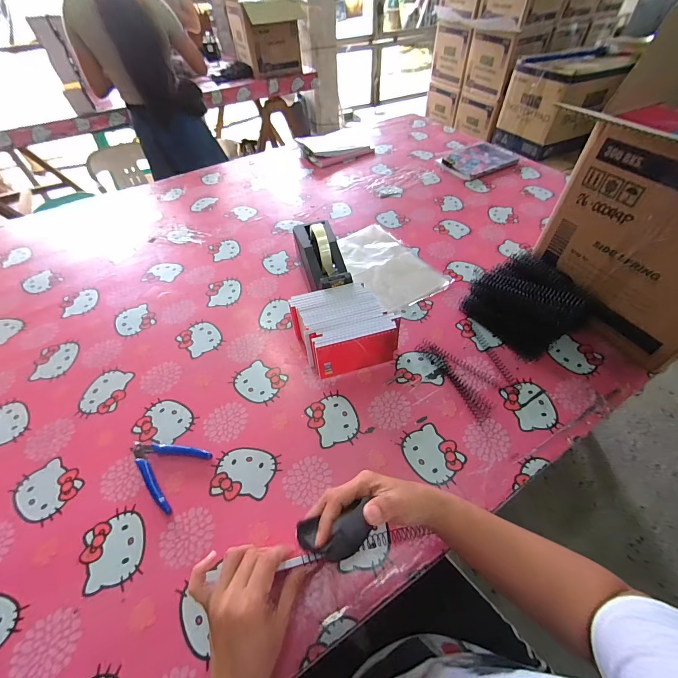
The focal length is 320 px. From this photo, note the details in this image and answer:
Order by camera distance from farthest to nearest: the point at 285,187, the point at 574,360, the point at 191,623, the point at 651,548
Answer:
the point at 651,548
the point at 285,187
the point at 574,360
the point at 191,623

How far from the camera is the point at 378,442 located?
47.3 cm

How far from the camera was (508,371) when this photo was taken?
532 millimetres

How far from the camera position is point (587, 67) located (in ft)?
4.47

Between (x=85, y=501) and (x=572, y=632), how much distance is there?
57.7 centimetres

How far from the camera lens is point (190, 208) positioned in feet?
2.98

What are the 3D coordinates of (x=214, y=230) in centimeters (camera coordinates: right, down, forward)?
(-32.3, -28.1, 83.0)

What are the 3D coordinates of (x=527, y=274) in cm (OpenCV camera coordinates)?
(33.0, -11.4, 56.2)

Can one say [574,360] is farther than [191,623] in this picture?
Yes

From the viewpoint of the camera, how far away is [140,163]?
2152 millimetres

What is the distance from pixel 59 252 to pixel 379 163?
3.069 ft

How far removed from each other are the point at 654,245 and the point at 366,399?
475 mm

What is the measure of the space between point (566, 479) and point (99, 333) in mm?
1570

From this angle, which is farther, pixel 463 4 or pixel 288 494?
pixel 463 4

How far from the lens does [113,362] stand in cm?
57.4

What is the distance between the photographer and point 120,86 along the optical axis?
135.6 centimetres

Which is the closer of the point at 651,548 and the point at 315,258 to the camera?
the point at 315,258

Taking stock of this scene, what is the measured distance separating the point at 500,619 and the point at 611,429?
49.54 inches

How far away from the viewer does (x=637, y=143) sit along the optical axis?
416 millimetres

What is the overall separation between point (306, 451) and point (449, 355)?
288 millimetres

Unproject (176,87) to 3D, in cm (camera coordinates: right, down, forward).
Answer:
(-69.9, -107.7, 137.3)

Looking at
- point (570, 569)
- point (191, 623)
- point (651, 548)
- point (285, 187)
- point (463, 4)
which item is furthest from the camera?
point (463, 4)

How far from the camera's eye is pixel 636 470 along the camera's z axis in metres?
1.25
